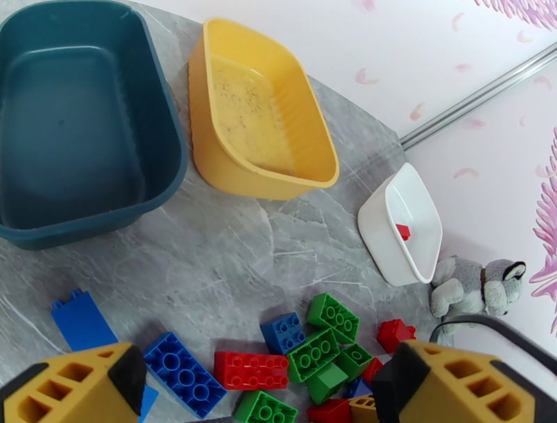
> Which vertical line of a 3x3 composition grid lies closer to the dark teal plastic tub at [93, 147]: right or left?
left
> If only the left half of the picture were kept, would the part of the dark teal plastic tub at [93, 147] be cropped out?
no
